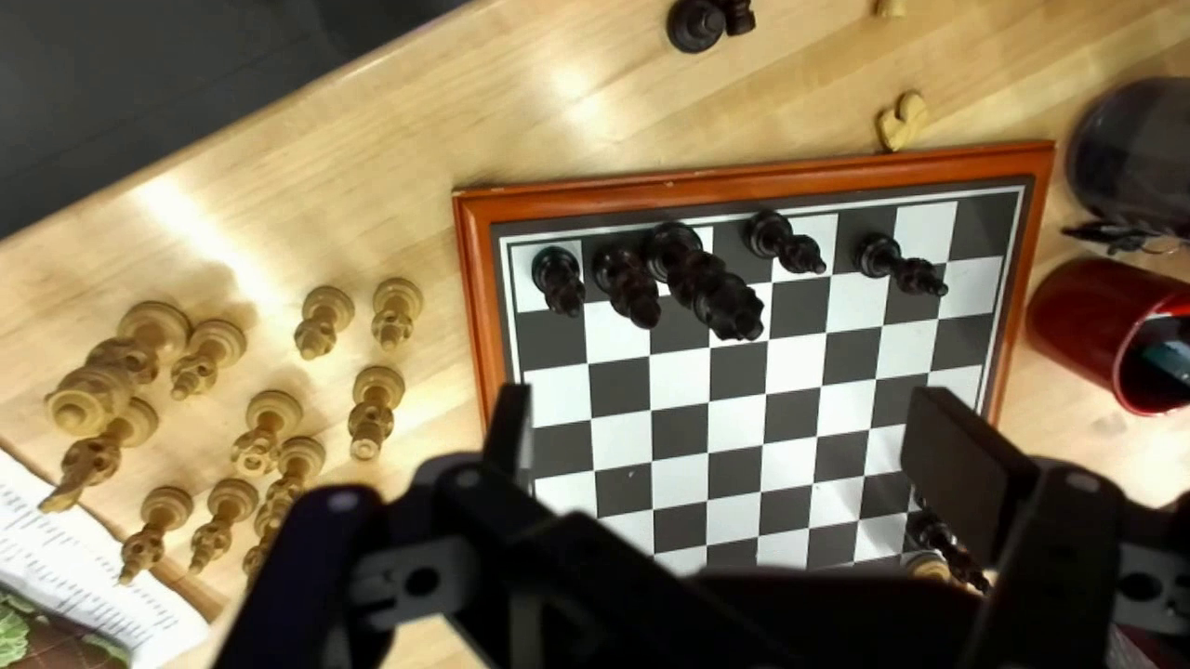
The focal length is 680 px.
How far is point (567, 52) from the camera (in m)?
0.373
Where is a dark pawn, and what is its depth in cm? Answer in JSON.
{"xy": [770, 238], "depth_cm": 39.3}
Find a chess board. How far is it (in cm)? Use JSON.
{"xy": [717, 442], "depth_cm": 45.7}
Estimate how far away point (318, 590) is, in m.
0.087
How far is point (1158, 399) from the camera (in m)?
0.437
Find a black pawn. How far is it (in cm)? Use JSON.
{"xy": [626, 282], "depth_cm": 34.9}
